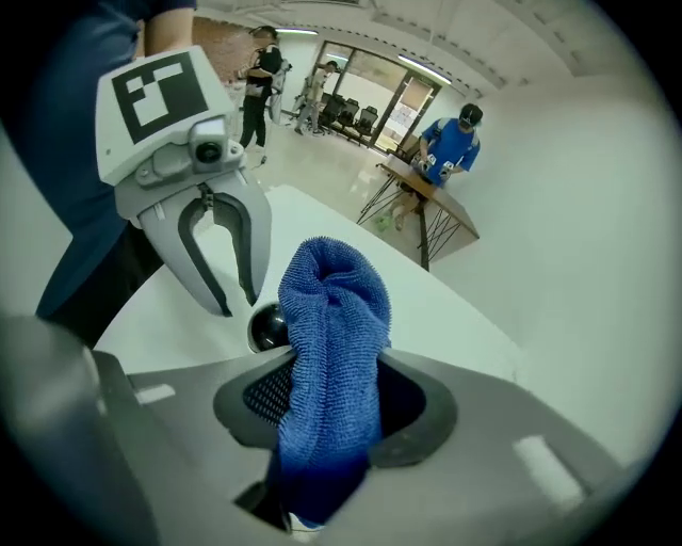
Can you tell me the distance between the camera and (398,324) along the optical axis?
30.8 centimetres

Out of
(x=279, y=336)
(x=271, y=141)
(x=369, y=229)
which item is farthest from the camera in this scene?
(x=271, y=141)

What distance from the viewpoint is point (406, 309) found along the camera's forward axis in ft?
1.101

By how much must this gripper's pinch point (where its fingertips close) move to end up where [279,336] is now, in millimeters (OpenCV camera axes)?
(-45, 7, 24)

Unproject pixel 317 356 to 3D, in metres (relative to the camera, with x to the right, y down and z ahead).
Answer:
(-0.011, 0.043, 0.072)

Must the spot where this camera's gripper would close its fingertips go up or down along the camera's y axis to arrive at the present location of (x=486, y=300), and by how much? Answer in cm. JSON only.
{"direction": "down", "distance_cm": 14.1}

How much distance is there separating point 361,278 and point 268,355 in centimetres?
7.1

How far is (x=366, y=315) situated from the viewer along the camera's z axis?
83mm

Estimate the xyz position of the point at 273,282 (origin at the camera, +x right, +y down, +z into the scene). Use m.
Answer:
(-0.111, 0.024, 0.261)

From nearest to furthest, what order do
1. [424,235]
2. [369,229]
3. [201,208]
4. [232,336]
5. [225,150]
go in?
1. [225,150]
2. [201,208]
3. [232,336]
4. [369,229]
5. [424,235]

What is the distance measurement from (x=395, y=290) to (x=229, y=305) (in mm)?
329

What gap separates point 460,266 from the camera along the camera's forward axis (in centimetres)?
109.6

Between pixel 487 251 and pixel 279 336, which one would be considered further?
pixel 487 251

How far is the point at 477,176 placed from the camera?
124.9 cm

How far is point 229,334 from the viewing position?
193 mm

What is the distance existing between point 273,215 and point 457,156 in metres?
1.854

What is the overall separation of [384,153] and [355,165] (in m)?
1.898

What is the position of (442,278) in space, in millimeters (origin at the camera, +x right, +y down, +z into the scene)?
(890, 93, 1235)

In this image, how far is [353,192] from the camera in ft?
6.610

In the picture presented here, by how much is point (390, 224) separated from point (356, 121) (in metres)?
3.720

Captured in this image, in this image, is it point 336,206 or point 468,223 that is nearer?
point 468,223

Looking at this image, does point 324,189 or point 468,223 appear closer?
point 468,223

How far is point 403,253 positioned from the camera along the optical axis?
1669 millimetres

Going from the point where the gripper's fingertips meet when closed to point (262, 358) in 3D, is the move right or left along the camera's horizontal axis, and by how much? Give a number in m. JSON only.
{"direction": "left", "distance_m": 0.034}

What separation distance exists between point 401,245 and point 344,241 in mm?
1530

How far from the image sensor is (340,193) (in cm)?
189.4

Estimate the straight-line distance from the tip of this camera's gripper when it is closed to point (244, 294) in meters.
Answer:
0.189
